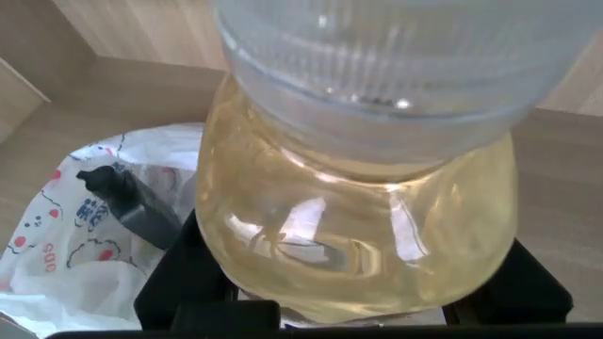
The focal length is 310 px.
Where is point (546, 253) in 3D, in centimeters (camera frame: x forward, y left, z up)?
(33.7, -27.1, -9.5)

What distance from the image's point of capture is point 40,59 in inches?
22.19

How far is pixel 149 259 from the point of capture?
0.38 metres

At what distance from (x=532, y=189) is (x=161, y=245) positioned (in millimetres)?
465

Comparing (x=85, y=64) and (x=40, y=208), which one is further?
(x=85, y=64)

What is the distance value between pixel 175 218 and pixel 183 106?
0.24 metres

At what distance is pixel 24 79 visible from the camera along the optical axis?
1.822 ft

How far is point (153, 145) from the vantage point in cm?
38.5

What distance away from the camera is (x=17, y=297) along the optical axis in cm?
28.2

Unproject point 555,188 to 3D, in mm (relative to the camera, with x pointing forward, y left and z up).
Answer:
(379, -316, -26)

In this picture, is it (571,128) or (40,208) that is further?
(571,128)

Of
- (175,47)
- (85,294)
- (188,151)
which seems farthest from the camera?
(175,47)

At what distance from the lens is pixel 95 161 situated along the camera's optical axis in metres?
0.42

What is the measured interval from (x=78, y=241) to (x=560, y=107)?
0.66 m

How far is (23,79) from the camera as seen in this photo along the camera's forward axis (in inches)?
22.00

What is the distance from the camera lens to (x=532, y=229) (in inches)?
13.96

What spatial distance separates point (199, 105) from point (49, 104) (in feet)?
1.05

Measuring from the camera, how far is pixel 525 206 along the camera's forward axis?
372mm

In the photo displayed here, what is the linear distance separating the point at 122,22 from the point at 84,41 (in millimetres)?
136

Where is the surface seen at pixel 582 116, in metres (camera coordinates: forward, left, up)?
(0.417, -0.384, 0.070)

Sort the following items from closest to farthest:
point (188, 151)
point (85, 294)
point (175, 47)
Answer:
1. point (85, 294)
2. point (188, 151)
3. point (175, 47)

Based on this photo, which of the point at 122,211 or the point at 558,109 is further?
the point at 558,109

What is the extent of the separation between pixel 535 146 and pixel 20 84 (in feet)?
2.80
